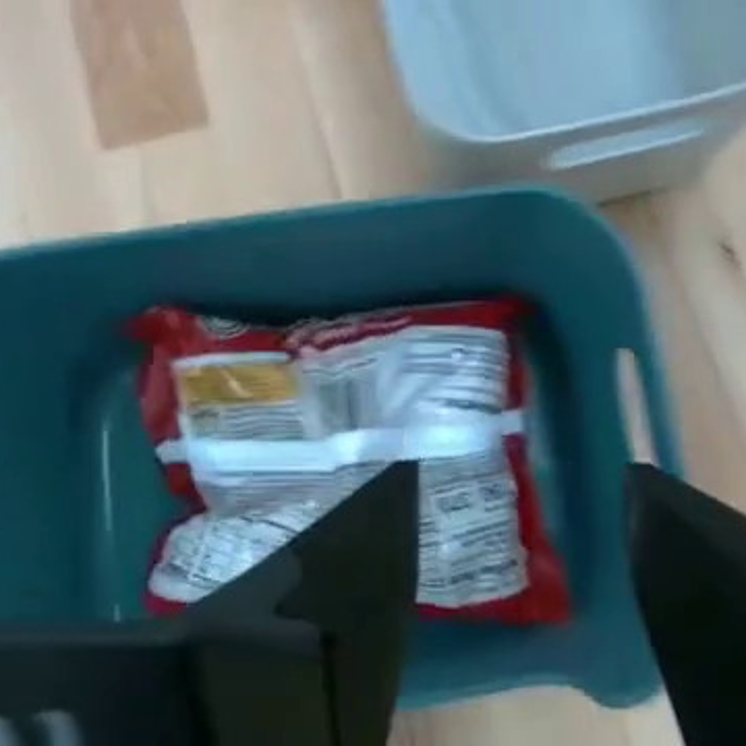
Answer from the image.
required lateral move for the teal tray located at [17, 332] = left
